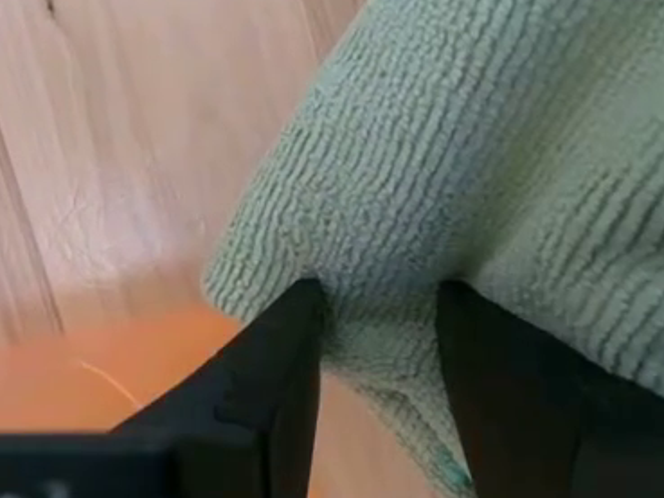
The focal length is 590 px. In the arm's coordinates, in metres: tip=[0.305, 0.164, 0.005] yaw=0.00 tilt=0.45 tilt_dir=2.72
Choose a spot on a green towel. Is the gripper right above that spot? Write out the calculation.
Green towel: at (375, 275)
Going straight down, the gripper lands at: (395, 311)
Gap right in the picture ≈ -0.002 m
Gap up in the picture ≈ 0.008 m
Picture right, in the arm's axes = (cos(yaw), sin(yaw)) = (cos(0.00), sin(0.00)) = (1.000, 0.000)
Picture up, in the arm's axes = (-sin(yaw), cos(yaw)) = (0.000, 1.000)
Move = gap right * picture right + gap up * picture up = -0.002 * (1.000, 0.000) + 0.008 * (0.000, 1.000) = (-0.002, 0.008) m
New position = tip + move = (0.305, 0.164) + (-0.002, 0.008) = (0.303, 0.172) m
Distance to move = sqrt((-0.002)^2 + 0.008^2) = 0.008 m
Lined up (within 0.02 m)? 0.008 < 0.02, so yes
